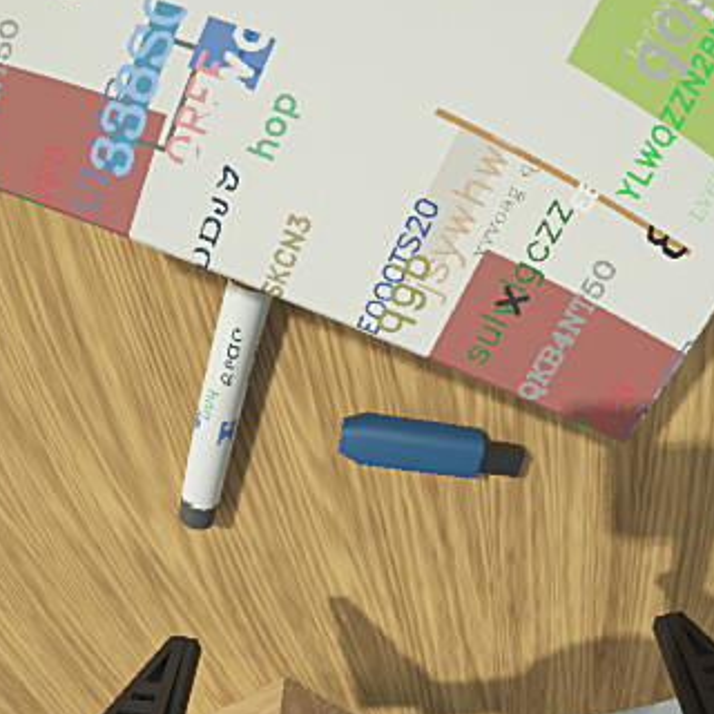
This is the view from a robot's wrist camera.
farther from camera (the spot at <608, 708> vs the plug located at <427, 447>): The spot at <608, 708>
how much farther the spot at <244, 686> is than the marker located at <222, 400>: 7.2 cm
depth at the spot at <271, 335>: 16.1 cm
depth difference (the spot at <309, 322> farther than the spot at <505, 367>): 6.7 cm
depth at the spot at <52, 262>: 15.4 cm
